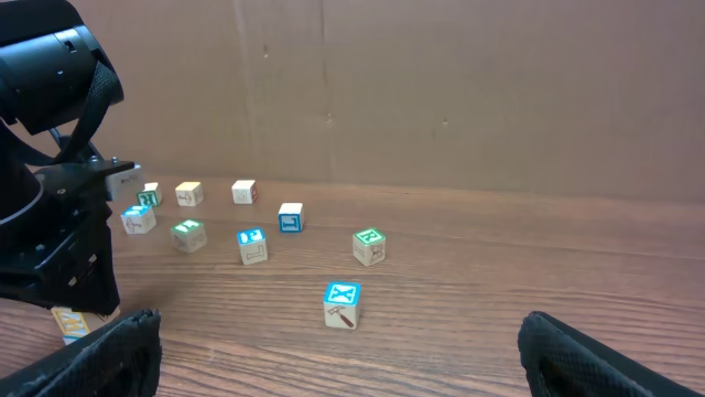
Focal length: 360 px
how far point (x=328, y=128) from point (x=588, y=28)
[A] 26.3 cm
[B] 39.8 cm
[B]
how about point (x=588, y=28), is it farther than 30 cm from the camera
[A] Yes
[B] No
[A]
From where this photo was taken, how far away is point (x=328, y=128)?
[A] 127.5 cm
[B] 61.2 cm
[B]
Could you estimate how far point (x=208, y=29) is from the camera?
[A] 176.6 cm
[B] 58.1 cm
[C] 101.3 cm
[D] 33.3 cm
[B]
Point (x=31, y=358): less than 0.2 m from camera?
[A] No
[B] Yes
[A]
